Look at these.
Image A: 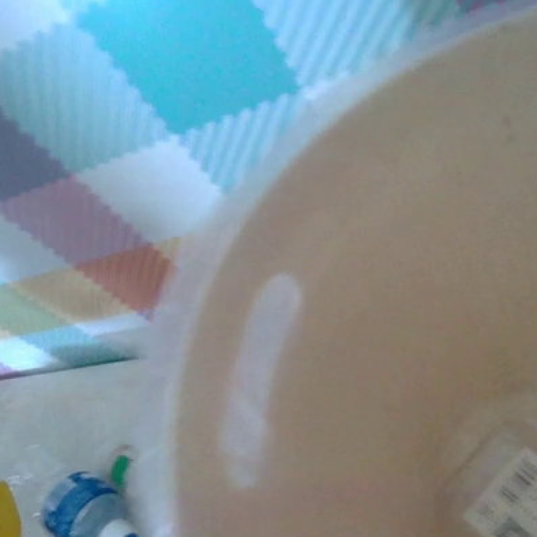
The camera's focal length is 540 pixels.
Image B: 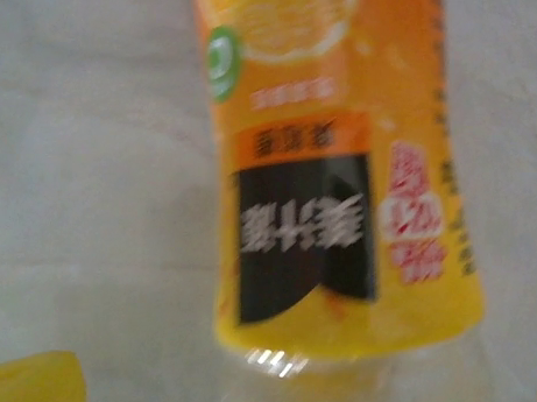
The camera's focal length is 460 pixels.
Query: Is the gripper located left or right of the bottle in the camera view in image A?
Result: Right
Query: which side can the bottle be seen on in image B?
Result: Right
